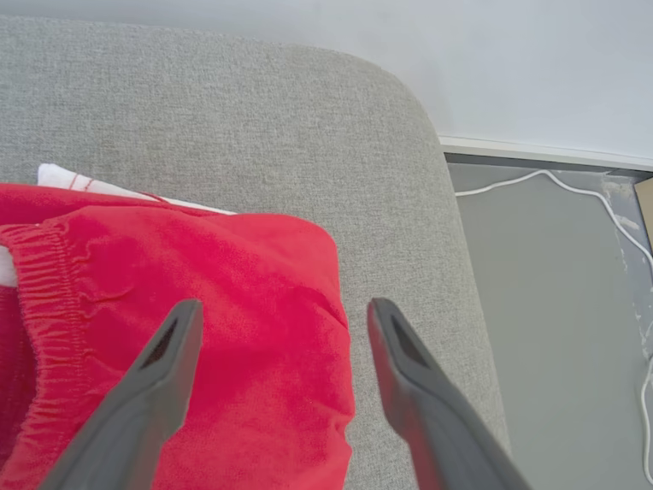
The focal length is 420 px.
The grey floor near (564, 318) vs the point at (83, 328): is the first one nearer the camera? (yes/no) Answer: no
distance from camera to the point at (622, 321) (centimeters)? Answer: about 79.7 cm
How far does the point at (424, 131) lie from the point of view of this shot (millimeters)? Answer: about 329 mm
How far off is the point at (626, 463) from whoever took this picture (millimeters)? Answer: about 719 mm
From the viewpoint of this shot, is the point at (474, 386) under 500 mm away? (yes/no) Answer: yes
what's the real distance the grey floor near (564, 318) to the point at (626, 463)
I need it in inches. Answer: about 10.6 in
